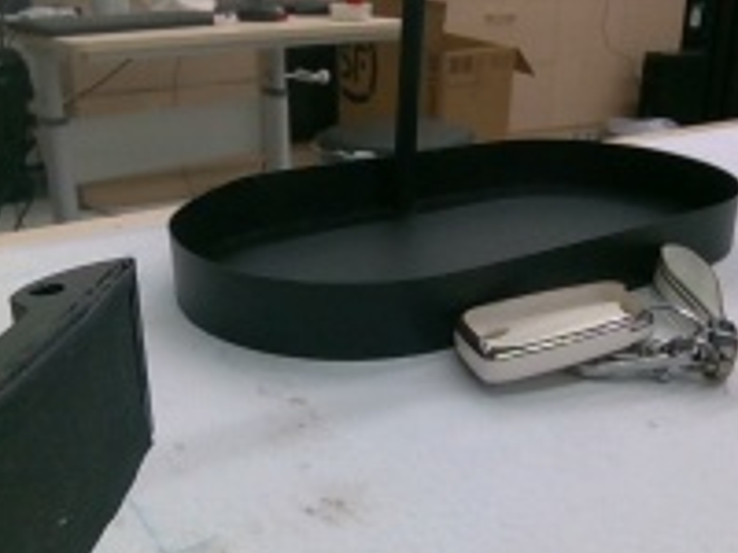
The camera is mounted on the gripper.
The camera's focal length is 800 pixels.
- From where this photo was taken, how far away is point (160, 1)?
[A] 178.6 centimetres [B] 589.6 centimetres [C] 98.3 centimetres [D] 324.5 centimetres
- A
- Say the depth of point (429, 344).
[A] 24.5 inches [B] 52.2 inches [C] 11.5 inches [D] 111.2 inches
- C
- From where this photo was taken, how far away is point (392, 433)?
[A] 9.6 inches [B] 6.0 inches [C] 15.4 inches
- A
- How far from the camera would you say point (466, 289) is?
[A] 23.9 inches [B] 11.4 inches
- B
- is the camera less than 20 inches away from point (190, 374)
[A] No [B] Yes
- B
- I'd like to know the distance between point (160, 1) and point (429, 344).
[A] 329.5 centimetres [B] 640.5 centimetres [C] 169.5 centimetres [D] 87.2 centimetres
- C
